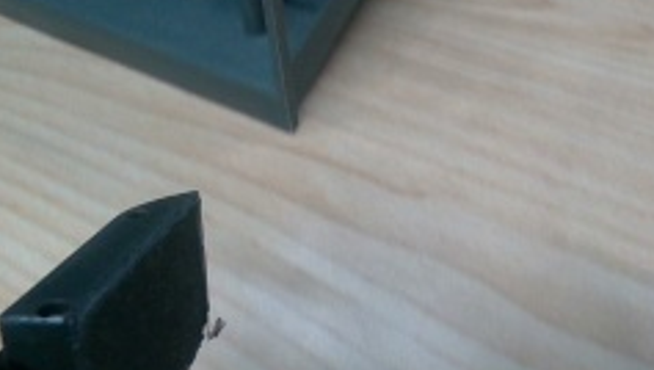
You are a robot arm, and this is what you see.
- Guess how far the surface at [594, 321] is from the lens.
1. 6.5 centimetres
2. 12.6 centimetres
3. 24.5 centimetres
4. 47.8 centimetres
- 2
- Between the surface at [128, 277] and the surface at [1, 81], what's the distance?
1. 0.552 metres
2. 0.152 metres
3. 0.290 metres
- 2
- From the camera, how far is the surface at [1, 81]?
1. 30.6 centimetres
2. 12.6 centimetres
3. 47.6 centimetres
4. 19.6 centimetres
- 4
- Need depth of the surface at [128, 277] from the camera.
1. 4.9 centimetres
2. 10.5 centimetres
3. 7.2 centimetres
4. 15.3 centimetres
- 3
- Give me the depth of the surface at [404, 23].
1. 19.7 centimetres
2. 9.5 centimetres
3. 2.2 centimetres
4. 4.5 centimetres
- 1
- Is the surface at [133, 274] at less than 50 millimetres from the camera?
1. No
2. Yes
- 1
